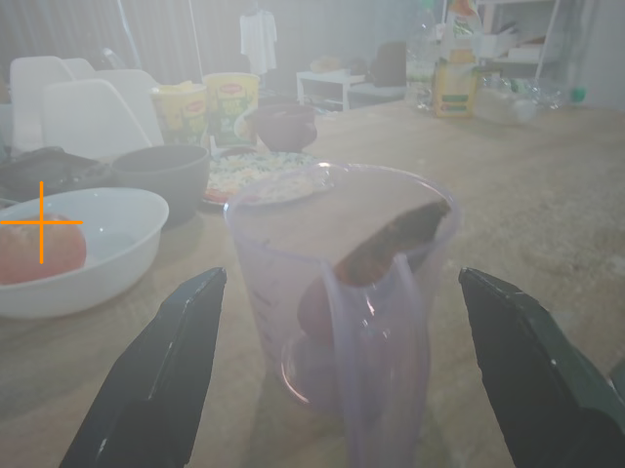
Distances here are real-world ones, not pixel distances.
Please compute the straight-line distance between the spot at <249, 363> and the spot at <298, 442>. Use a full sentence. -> The distance separating the spot at <249, 363> and the spot at <298, 442> is roughly 58 mm.
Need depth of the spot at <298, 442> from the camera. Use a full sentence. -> The spot at <298, 442> is at a depth of 183 mm.
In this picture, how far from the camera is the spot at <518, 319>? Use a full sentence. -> In camera coordinates, the spot at <518, 319> has a depth of 79 mm.
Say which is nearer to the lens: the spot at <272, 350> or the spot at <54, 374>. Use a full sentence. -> Depth-wise, of the spot at <272, 350> and the spot at <54, 374>, the nearer is the spot at <272, 350>.
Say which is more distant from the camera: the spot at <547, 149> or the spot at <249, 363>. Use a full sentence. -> Ranking the spot at <547, 149> and the spot at <249, 363> by depth, the farther comes out as the spot at <547, 149>.
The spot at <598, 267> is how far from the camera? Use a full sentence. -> The range from the camera to the spot at <598, 267> is 298 mm.
